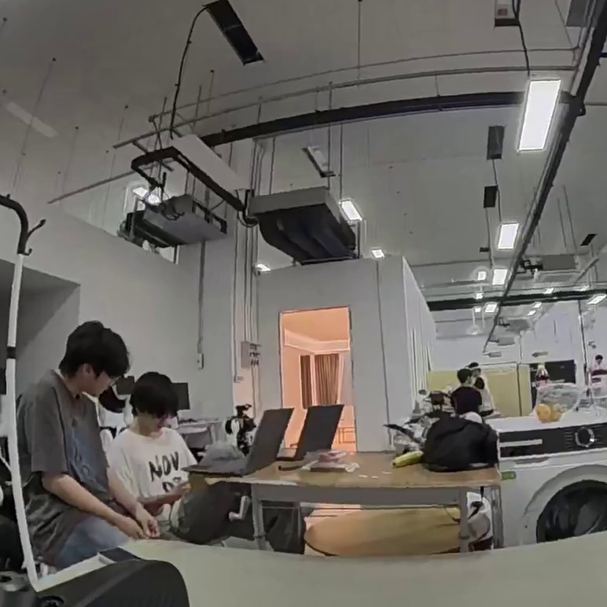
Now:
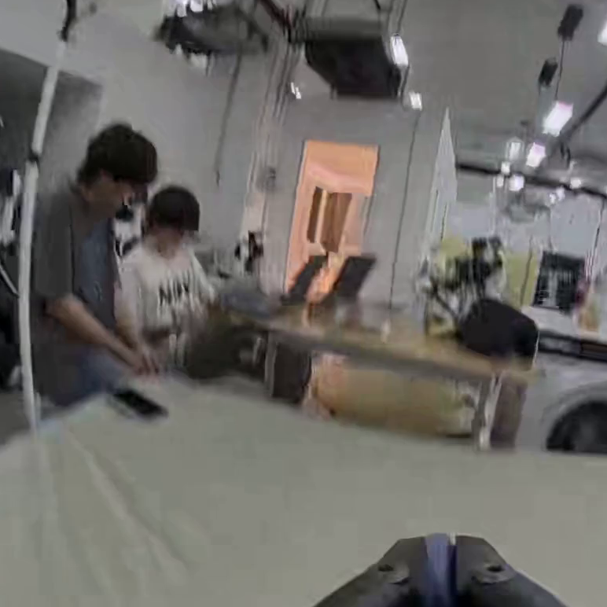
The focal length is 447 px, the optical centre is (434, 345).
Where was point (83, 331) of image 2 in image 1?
[78, 503]
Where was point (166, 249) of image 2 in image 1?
[150, 427]
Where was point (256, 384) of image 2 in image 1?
[253, 540]
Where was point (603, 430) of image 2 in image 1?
[602, 511]
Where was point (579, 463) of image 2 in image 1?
[558, 548]
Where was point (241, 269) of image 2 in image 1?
[232, 441]
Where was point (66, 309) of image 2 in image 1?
[61, 485]
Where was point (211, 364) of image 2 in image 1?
[207, 527]
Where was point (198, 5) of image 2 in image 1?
[155, 199]
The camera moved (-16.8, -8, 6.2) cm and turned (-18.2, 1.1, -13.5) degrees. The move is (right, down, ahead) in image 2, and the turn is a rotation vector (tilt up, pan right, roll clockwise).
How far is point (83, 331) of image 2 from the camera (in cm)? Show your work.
Match in image 1: (78, 503)
Lens distortion: too large to triangulate
Depth ≈ 103.9 cm
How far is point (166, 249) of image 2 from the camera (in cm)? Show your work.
Match in image 1: (150, 427)
Lens distortion: too large to triangulate
Depth ≈ 160.4 cm
